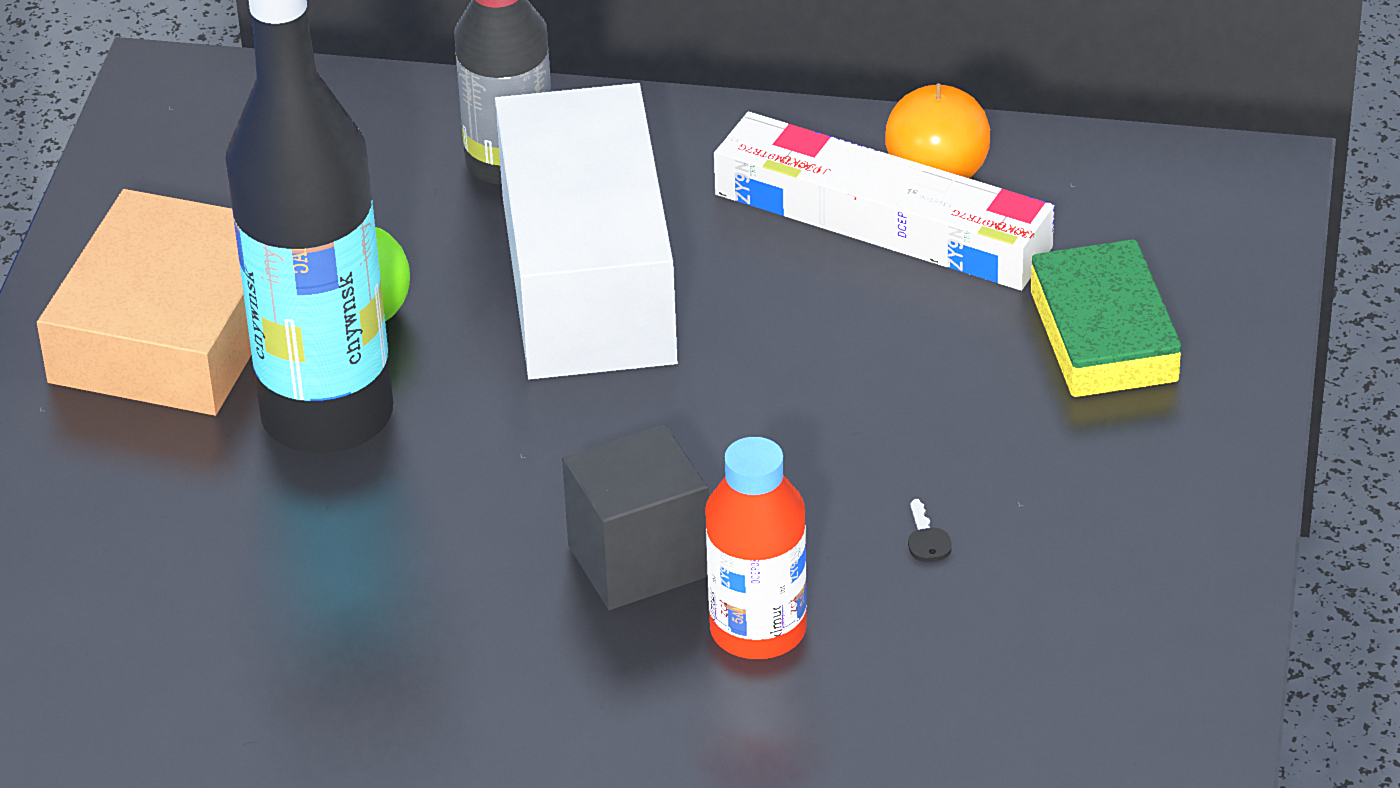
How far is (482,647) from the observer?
2.192m

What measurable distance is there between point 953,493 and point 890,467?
0.041 metres

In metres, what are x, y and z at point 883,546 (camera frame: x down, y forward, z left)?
(0.083, 2.241, -0.100)

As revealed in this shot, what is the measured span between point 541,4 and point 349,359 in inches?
26.18

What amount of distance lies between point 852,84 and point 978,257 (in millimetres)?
507

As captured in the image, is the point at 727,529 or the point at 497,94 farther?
the point at 497,94

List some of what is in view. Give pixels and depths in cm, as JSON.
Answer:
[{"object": "bottle", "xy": [307, 247], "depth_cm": 220.9}, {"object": "sponge", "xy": [1105, 318], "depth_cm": 233.3}]

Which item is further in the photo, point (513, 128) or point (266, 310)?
point (513, 128)

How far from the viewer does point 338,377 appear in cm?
227.4

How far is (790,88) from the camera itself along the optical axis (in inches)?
113.83

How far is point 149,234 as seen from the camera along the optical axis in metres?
2.381

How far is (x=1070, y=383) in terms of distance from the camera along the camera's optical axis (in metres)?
2.322

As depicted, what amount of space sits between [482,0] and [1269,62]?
0.652 m

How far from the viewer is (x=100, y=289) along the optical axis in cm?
234.6

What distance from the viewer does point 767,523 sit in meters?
2.121

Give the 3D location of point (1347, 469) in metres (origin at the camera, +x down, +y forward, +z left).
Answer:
(0.058, 3.149, -0.496)

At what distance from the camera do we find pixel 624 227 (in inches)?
91.60
